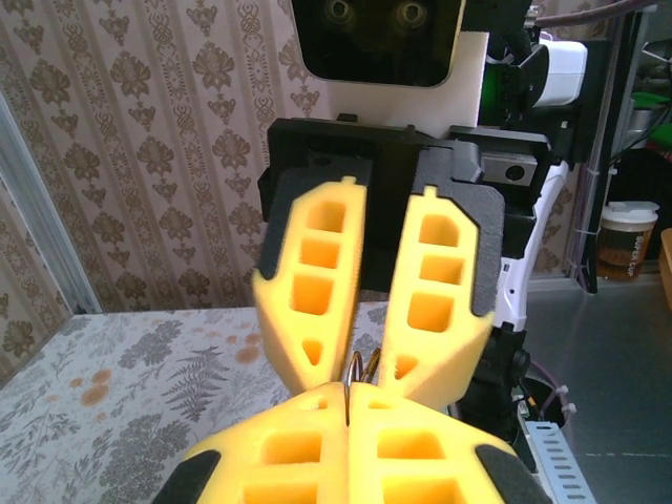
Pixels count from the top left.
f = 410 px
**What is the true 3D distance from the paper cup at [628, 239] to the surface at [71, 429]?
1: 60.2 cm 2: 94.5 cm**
2: 94.5 cm

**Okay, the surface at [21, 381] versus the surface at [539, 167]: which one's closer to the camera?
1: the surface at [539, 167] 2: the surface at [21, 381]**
1: the surface at [539, 167]

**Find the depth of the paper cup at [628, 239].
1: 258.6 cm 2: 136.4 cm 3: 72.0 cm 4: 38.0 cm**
3: 72.0 cm

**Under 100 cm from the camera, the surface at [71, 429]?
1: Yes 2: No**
1: Yes

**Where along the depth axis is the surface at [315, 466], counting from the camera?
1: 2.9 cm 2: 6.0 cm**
2: 6.0 cm

